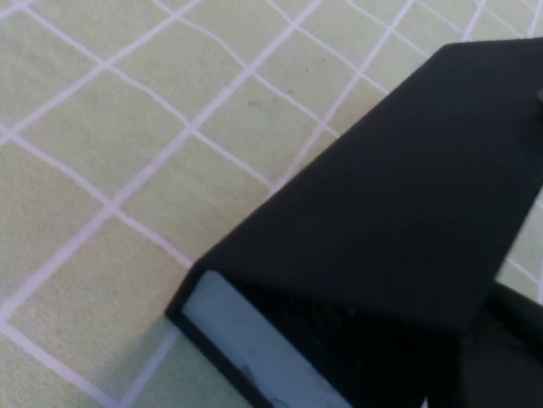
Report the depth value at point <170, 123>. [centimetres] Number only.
19
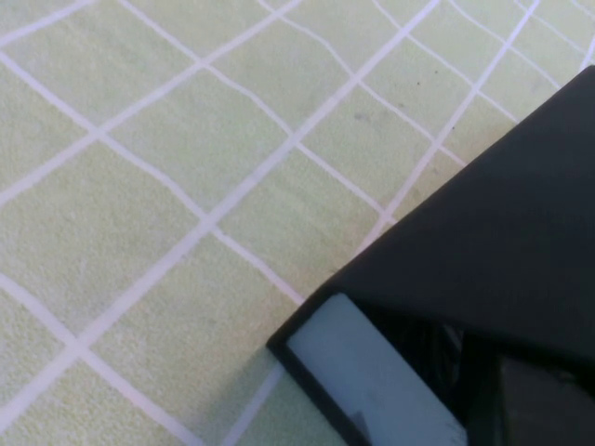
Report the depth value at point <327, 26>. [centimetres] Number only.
22
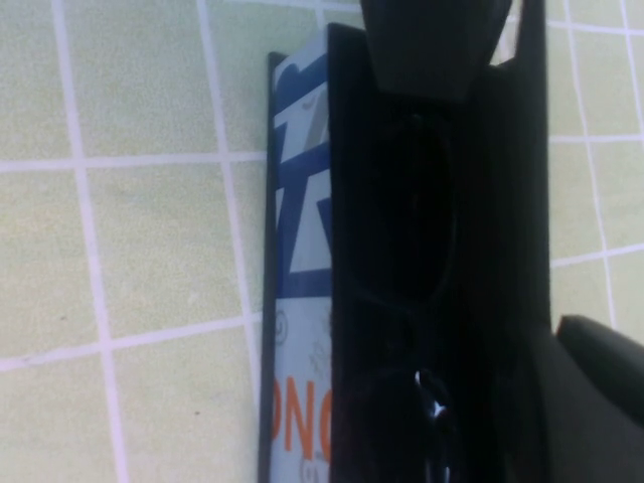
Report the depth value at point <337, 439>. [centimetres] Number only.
15
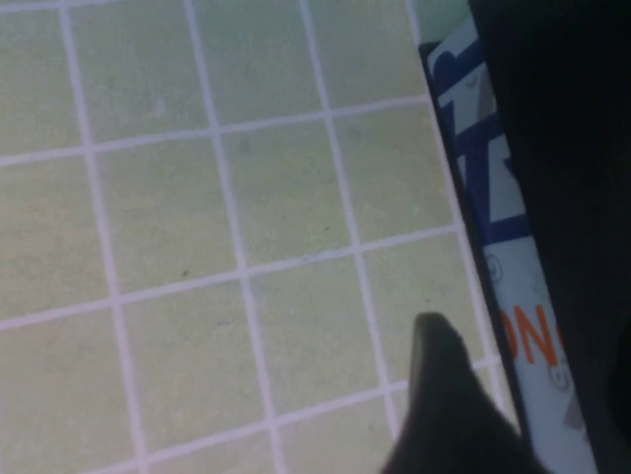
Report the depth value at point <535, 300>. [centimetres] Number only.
19
